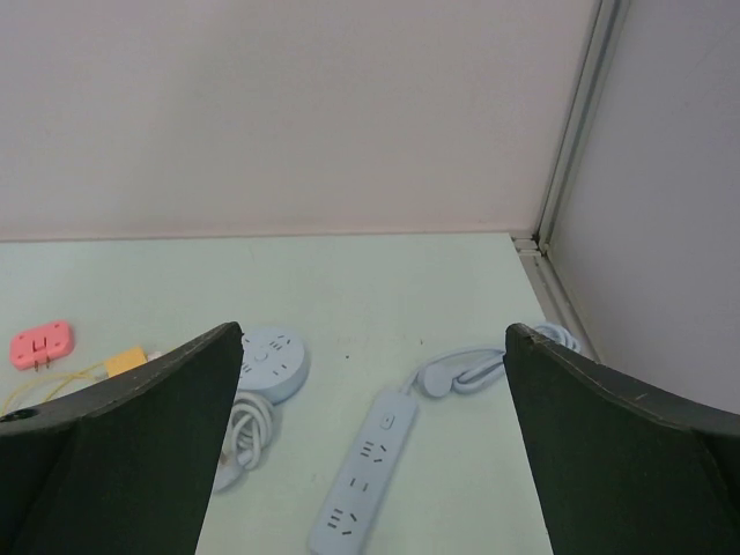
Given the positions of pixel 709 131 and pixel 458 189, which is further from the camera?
pixel 458 189

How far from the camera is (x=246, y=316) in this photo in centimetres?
60.7

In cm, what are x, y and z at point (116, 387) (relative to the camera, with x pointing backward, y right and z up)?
(-9.2, -5.3, -2.2)

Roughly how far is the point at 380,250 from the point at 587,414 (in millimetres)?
629

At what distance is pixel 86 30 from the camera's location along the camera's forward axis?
56.3 centimetres

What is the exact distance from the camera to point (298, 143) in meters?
0.668

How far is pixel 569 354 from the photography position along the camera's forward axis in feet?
0.363

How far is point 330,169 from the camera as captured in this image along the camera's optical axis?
696mm

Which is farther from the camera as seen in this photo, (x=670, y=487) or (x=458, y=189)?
(x=458, y=189)

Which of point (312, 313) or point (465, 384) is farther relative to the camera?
point (312, 313)

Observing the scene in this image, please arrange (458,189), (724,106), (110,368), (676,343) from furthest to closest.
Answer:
(458,189)
(110,368)
(676,343)
(724,106)

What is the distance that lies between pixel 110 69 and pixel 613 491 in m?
0.722

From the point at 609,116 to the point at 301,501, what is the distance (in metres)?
0.580

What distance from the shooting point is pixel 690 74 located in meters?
0.438

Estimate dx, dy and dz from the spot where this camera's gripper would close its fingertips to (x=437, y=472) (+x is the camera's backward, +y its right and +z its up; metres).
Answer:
(-0.296, 0.063, -0.172)

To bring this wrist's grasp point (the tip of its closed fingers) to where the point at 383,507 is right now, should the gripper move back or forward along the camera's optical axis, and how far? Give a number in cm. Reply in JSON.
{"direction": "forward", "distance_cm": 27.1}

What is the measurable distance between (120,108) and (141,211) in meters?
0.170

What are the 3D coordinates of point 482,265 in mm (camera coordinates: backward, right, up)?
(-684, 163, 24)

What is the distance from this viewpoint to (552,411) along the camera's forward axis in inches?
4.24

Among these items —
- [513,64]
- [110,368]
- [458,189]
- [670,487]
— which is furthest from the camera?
[458,189]

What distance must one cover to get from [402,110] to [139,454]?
62.3 centimetres

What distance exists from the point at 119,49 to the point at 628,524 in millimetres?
712

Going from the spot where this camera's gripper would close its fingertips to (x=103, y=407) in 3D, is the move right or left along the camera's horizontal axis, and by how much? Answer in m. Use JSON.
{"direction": "left", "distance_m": 0.047}

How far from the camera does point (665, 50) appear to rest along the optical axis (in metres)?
0.473

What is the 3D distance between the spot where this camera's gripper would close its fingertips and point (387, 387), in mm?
386

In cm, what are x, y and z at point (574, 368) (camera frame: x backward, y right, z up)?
(-10.1, 4.5, -2.0)

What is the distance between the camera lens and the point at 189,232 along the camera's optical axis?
76.6 centimetres
